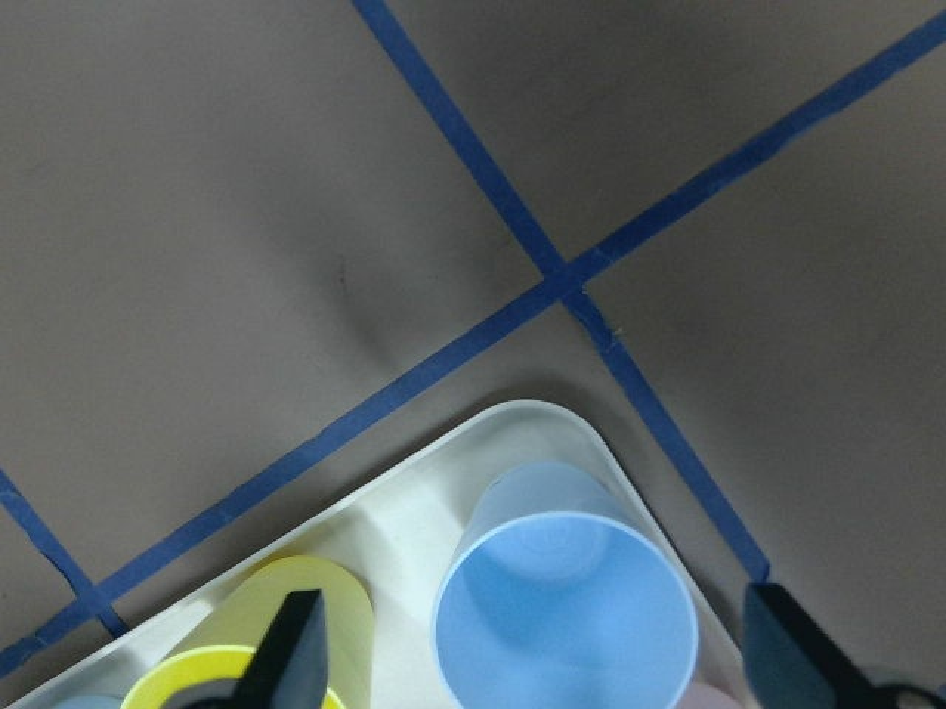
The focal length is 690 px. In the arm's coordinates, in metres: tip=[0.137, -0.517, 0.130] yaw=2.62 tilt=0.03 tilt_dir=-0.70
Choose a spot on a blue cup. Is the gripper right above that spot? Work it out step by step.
Blue cup: at (563, 612)
Spot straight below the gripper: (518, 471)
Gap right in the image ~ 0.015 m
Gap up in the image ~ -0.050 m
Image right, in the arm's axes = (cos(yaw), sin(yaw)) = (cos(2.62), sin(2.62)) = (-0.867, 0.498)
Image up, in the arm's axes = (-sin(yaw), cos(yaw)) = (-0.498, -0.867)
Move = gap right * image right + gap up * image up = 0.015 * (-0.867, 0.498) + (-0.050) * (-0.498, -0.867) = (0.012, 0.051) m
Target = tip + move = (0.137, -0.517) + (0.012, 0.051) = (0.149, -0.466) m
Length of the move = sqrt(0.012**2 + 0.051**2) = 0.052 m
Lined up (within 0.02 m)? 0.052 >= 0.02, so no
